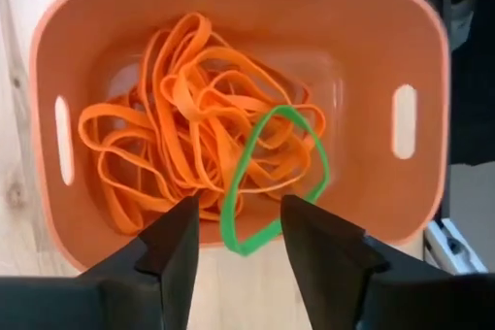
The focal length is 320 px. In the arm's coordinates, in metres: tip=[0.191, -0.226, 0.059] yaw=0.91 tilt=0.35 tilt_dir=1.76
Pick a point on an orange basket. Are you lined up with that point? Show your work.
Orange basket: pixel (425, 189)
Going straight down, the gripper lands at: (220, 199)
Gap right in the picture ≈ 0.084 m
Gap up in the picture ≈ 0.003 m
Picture right, in the arm's axes = (cos(yaw), sin(yaw)) = (cos(0.91), sin(0.91)) = (0.614, 0.790)
Picture up, in the arm's axes = (-sin(yaw), cos(yaw)) = (-0.790, 0.614)
Move = gap right × picture right + gap up × picture up = 0.084 × (0.614, 0.790) + 0.003 × (-0.790, 0.614) = (0.049, 0.068) m
Goal = tip + move = (0.191, -0.226) + (0.049, 0.068) = (0.240, -0.158) m
Distance to move = √(0.049² + 0.068²) = 0.084 m
Lined up (within 0.02 m)? 0.084 ≥ 0.02, so no
